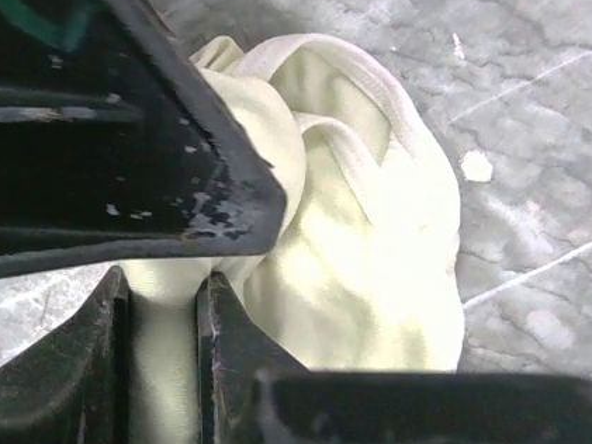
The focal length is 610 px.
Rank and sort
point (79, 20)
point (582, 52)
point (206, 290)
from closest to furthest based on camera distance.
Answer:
1. point (79, 20)
2. point (206, 290)
3. point (582, 52)

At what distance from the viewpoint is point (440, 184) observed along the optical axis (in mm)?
150

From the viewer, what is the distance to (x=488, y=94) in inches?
6.02

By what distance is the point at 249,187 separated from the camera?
0.100 meters

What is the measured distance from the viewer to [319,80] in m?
0.155

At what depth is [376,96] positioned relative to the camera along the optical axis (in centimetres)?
15.4

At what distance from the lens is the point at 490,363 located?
14.7 cm

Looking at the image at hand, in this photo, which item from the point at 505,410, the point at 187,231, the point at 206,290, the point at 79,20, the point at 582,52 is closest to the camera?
the point at 505,410

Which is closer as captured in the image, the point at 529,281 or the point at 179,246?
the point at 179,246

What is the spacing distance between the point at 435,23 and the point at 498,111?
0.089 feet

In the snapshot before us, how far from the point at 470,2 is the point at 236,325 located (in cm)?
10.2

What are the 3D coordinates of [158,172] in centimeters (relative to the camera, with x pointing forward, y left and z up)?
(9.2, 2.1, 0.8)

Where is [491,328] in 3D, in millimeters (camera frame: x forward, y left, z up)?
(148, -44, -24)

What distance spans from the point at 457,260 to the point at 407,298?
0.055 feet

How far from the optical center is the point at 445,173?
15.0 cm

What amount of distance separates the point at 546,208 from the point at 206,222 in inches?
3.38

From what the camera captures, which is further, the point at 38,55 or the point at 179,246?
the point at 179,246

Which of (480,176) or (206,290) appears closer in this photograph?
(206,290)

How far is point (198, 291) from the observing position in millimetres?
129

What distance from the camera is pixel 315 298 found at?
0.479 feet

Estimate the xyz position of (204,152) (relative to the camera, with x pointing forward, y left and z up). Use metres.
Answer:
(0.093, 0.014, 0.011)

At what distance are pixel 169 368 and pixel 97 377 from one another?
41 millimetres

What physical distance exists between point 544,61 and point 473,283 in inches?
2.14
